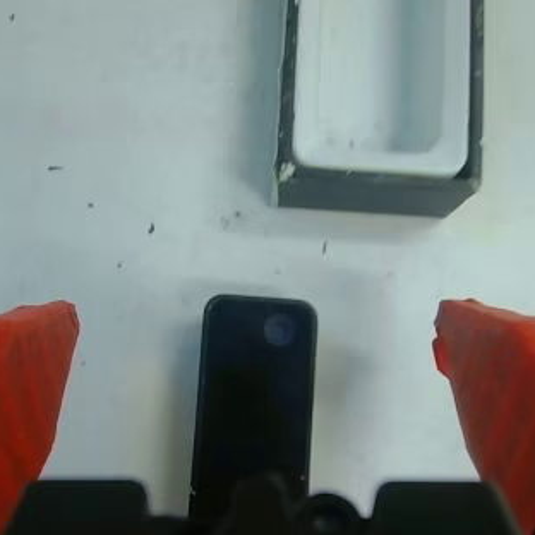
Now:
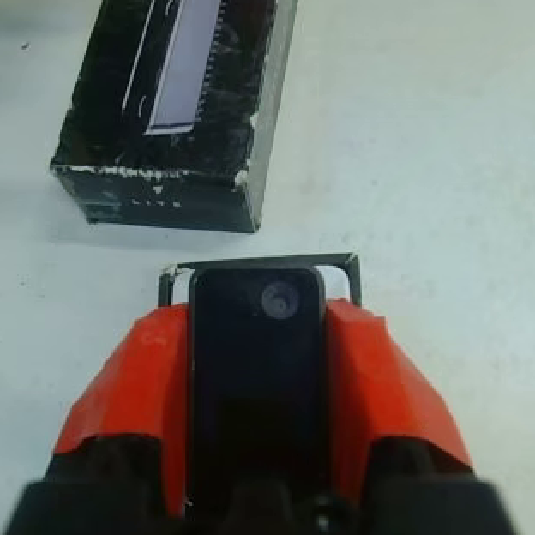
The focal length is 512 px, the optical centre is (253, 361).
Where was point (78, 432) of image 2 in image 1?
on the gripper
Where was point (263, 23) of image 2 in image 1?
out of view
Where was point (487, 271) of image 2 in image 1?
out of view
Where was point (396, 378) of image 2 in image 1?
moved
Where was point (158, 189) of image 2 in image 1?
out of view
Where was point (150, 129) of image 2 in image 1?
out of view
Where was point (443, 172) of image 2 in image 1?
out of view
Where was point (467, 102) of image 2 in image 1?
out of view
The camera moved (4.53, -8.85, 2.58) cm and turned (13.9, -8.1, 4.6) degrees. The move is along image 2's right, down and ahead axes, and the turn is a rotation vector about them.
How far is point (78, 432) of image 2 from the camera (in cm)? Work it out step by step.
In image 1: it moves with the camera, so can't triangulate
Estimated depth ≈ 7.7 cm
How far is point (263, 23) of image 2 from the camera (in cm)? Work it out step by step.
In image 1: out of view, so can't triangulate
Estimated depth ≈ 14.2 cm
